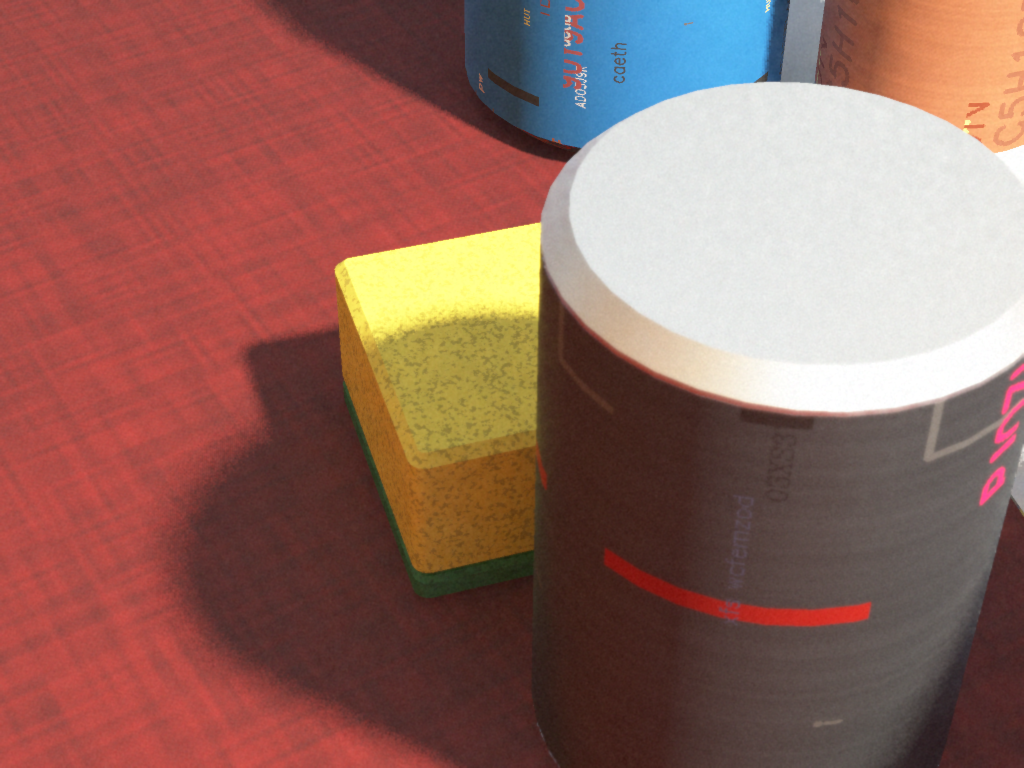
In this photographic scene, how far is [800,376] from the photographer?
24.2cm

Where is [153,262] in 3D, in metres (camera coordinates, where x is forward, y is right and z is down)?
(0.433, -0.082, -0.028)

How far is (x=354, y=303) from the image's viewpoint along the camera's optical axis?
14.39 inches

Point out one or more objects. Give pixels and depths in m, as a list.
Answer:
- can (771, 430): 0.245 m

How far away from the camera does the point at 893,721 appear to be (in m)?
0.292

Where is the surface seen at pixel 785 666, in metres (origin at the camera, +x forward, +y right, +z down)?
(0.276, 0.040, 0.041)

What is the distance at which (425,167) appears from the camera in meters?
0.461

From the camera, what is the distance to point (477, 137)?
471 mm

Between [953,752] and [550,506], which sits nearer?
[550,506]

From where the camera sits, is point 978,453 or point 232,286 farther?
point 232,286

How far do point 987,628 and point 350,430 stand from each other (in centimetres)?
13.3

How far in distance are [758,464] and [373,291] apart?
135 millimetres

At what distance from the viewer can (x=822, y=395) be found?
24.2 centimetres

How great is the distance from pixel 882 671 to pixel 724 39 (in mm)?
201

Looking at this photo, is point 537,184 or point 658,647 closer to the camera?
point 658,647

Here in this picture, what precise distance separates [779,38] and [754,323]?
0.747 feet

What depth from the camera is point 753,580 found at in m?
0.264

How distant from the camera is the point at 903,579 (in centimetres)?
26.7
